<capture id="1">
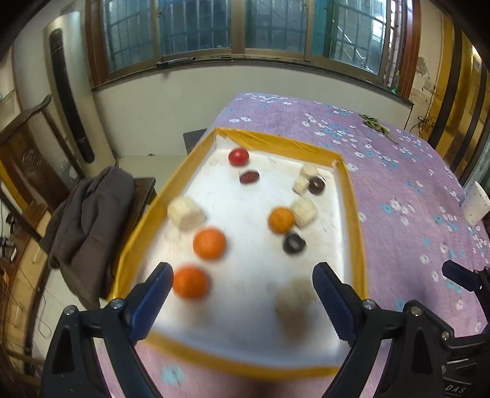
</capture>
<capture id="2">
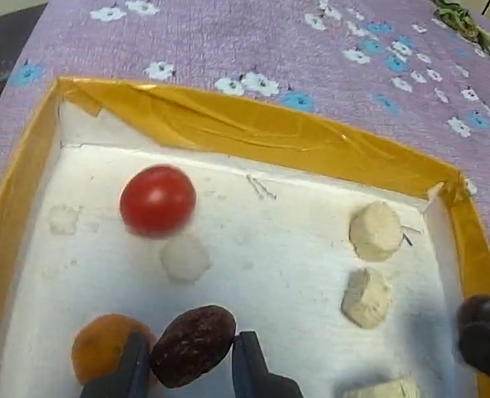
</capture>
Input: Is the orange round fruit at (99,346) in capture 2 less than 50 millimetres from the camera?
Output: No
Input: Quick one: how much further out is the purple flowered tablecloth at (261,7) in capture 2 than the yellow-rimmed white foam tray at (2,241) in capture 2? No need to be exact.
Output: Subtracting the depth of the yellow-rimmed white foam tray at (2,241) in capture 2 from that of the purple flowered tablecloth at (261,7) in capture 2 gives 208 millimetres.
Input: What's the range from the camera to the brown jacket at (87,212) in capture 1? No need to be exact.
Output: The brown jacket at (87,212) in capture 1 has a depth from the camera of 466 millimetres.
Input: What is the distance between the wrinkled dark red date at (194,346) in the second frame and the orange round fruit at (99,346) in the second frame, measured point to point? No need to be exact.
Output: The distance separating the wrinkled dark red date at (194,346) in the second frame and the orange round fruit at (99,346) in the second frame is roughly 33 millimetres.
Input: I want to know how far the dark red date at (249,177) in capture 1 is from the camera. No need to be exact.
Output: The depth of the dark red date at (249,177) in capture 1 is 270 millimetres.
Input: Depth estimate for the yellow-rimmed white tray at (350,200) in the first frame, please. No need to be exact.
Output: The range from the camera to the yellow-rimmed white tray at (350,200) in the first frame is 226 millimetres.
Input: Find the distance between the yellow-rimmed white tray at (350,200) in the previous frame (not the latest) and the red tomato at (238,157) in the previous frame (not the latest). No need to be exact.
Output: From the yellow-rimmed white tray at (350,200) in the previous frame (not the latest) to the red tomato at (238,157) in the previous frame (not the latest) it is 175 millimetres.
